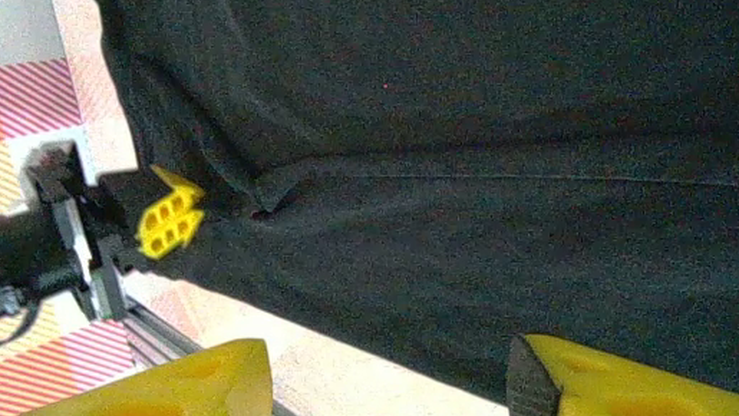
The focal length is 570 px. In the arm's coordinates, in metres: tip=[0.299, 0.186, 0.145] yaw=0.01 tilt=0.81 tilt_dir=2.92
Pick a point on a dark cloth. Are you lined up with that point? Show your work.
Dark cloth: pixel (494, 76)
Where the gripper would land if lowered straight down: (680, 177)
Gap right in the picture: about -0.073 m
Gap up in the picture: about 0.026 m
Picture right, in the arm's axes = (cos(yaw), sin(yaw)) = (cos(0.01), sin(0.01)) = (1.000, 0.010)
Picture up, in the arm's axes = (-sin(yaw), cos(yaw)) = (-0.010, 1.000)
Move = gap right * picture right + gap up * picture up = -0.073 * (1.000, 0.010) + 0.026 * (-0.010, 1.000) = (-0.073, 0.025) m
New position = tip + move = (0.299, 0.186) + (-0.073, 0.025) = (0.226, 0.211) m
Length of the move = sqrt((-0.073)^2 + 0.025^2) = 0.077 m
Lined up (within 0.02 m)? 0.077 >= 0.02, so no
